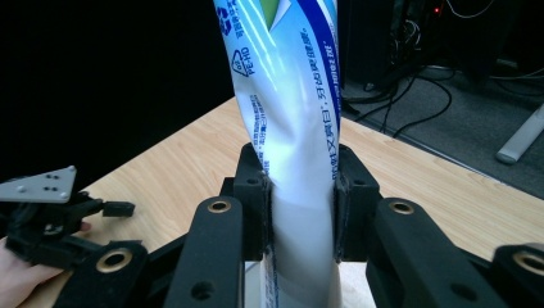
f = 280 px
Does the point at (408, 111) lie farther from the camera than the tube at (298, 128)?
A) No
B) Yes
B
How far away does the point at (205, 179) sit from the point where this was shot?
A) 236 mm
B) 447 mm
B
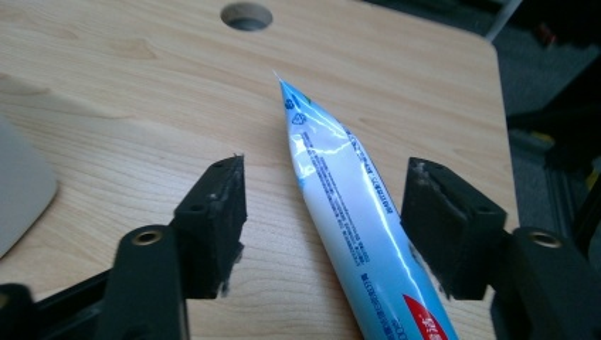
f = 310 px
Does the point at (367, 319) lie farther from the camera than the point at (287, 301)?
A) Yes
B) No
B
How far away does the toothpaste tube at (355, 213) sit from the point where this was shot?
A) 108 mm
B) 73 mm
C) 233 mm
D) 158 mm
D
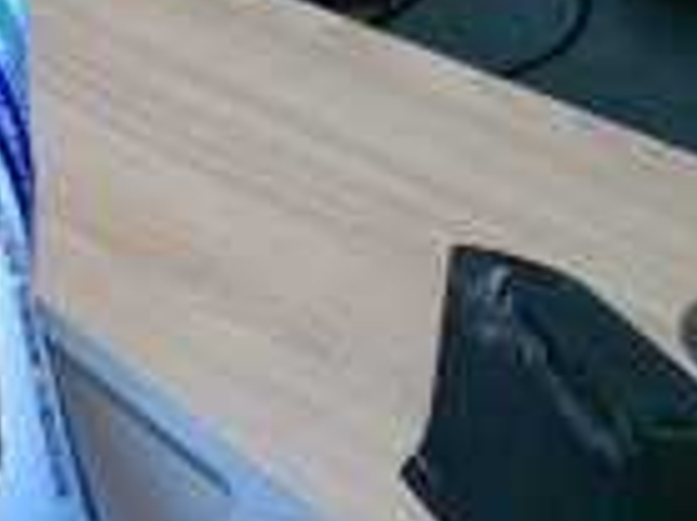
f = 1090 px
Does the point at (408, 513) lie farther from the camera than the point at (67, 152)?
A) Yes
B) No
B
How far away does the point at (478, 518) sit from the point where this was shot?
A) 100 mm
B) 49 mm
A
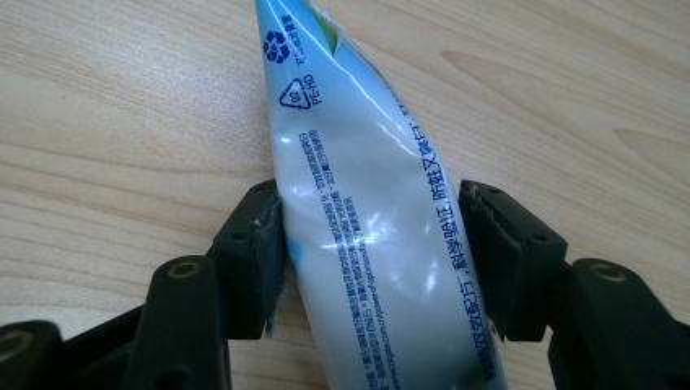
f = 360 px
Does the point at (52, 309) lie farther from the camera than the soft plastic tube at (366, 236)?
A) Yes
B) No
A
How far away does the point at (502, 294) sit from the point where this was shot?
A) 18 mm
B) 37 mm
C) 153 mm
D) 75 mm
D
